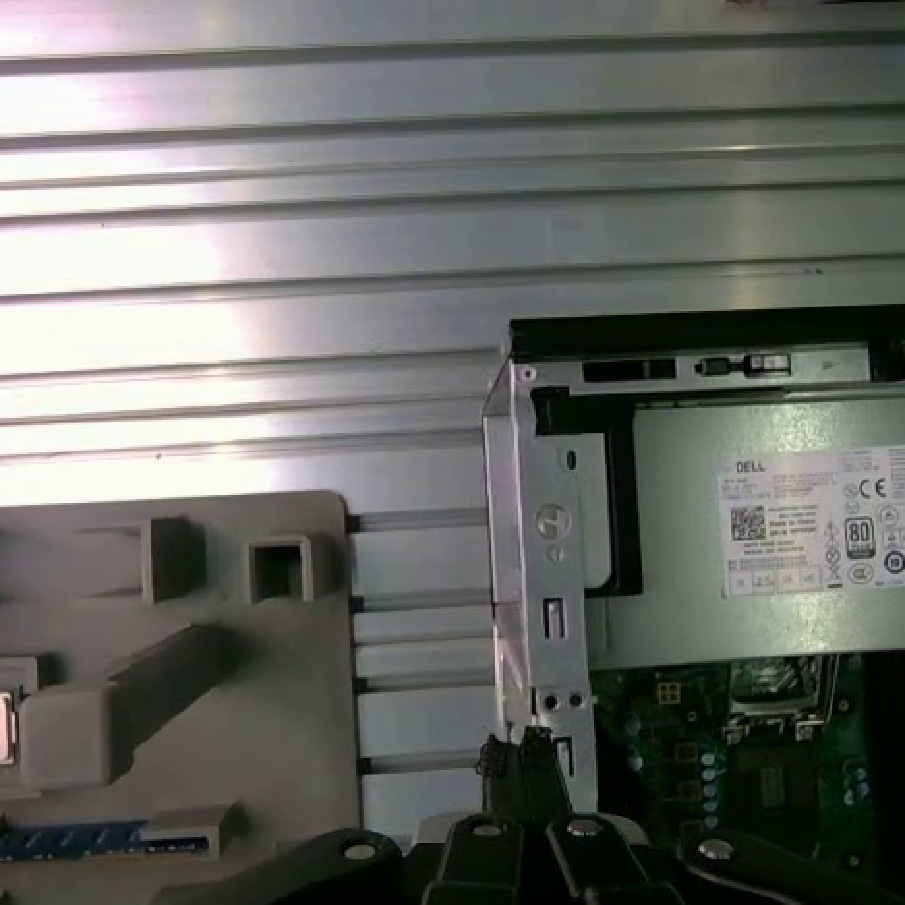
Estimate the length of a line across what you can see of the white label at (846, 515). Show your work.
Physical size ≈ 4.1 cm
Edges: (842, 451), (851, 588)
Size in pixels = √((851 − 842)² + (588 − 451)²) = 137 px
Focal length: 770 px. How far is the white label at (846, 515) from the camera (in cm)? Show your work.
Depth = focal length × physical size / size in pixels = 770 × 4.1 / 137 = 23.0 cm
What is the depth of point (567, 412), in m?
0.215
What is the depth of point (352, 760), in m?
0.371
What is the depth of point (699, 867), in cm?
10.0
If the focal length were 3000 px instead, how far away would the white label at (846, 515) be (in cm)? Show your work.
Depth = focal length × physical size / size in pixels = 3000 × 4.1 / 137 = 89.8 cm
